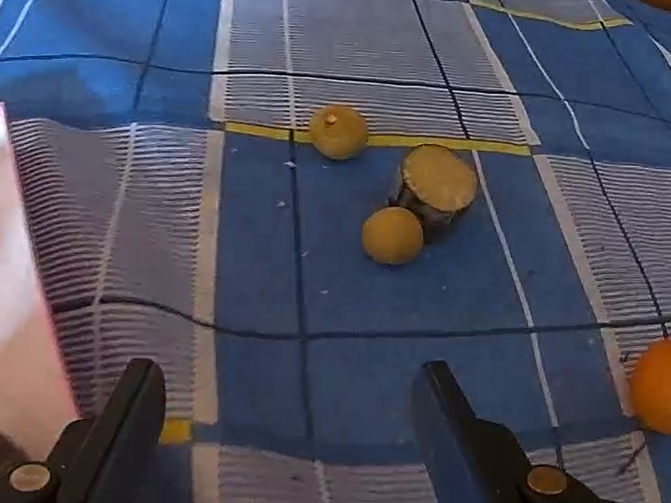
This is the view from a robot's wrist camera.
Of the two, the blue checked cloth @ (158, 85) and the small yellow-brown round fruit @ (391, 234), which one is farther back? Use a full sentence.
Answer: From the camera's viewpoint, the farther of the blue checked cloth @ (158, 85) and the small yellow-brown round fruit @ (391, 234) is the blue checked cloth.
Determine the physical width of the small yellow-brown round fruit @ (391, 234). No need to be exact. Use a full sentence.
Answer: Measured across, the small yellow-brown round fruit @ (391, 234) comes to 25 mm.
